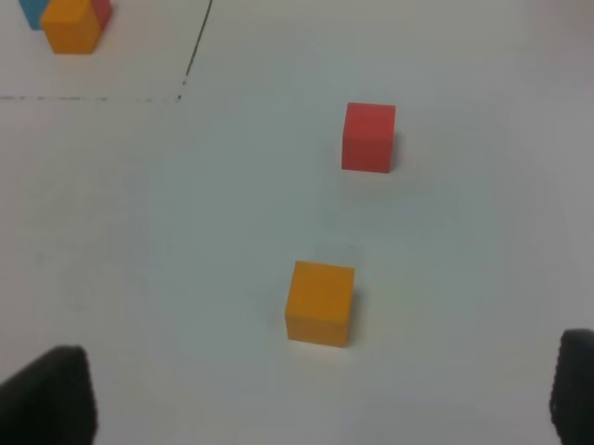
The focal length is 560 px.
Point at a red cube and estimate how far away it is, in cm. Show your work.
Pixel: (368, 138)
Opposite edges: (365, 170), (371, 104)
Apparent size = √((371 − 365)² + (170 − 104)²) = 66 px
Real size ≈ 5.4 cm
Depth = focal length × real size ÷ apparent size = 560 × 5.4 ÷ 66 = 45.8 cm
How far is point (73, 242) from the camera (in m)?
0.42
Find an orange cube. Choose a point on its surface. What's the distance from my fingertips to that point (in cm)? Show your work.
Where the fingertips would meet: at (310, 364), depth ≈ 12.0 cm
Orange cube: at (320, 302), depth ≈ 35.6 cm
Ahead = object depth − fingertip depth = 35.6 − 12.0 = 23.6 cm
Right of the fingertips ≈ 1.1 cm
Down from the fingertips ≈ 2.0 cm
Total distance = √(ahead² + right² + down²) = √(23.6² + 1.1² + 2.0²) = 23.7 cm
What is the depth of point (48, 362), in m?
0.11
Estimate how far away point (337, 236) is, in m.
0.43
